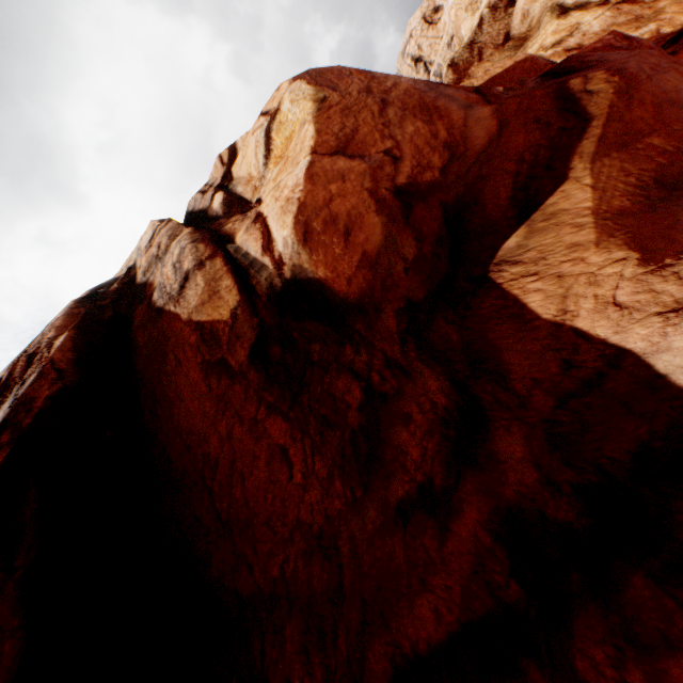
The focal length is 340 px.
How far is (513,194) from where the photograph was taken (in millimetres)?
3484

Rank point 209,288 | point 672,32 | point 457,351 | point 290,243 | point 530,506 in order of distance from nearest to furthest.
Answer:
1. point 530,506
2. point 457,351
3. point 290,243
4. point 209,288
5. point 672,32

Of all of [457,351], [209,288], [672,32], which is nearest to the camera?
[457,351]

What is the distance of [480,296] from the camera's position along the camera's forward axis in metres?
3.35

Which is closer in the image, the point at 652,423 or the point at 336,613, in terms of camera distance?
the point at 652,423

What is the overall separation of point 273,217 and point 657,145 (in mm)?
3680

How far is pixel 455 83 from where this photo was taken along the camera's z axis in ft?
39.9

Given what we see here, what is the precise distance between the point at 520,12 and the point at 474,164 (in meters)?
12.3

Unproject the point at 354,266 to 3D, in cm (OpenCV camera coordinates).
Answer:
(14, -80, 362)

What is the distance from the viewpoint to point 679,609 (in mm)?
1687

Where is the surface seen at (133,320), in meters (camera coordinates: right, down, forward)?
(-3.06, -0.31, 5.04)

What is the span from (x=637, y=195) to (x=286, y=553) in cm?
431

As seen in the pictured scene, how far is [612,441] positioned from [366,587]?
2261mm

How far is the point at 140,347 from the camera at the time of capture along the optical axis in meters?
4.65

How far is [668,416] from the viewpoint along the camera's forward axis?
2191 mm

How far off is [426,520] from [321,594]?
118cm

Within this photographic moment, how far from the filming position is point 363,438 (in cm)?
334

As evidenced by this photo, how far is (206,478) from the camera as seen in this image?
3.58 m

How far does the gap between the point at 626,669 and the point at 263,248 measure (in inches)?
168

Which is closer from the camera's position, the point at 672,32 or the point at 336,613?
the point at 336,613

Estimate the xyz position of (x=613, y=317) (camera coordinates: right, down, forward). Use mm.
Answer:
(2015, -178, 2533)

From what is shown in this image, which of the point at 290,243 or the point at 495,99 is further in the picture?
the point at 495,99

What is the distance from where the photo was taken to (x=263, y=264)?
157 inches
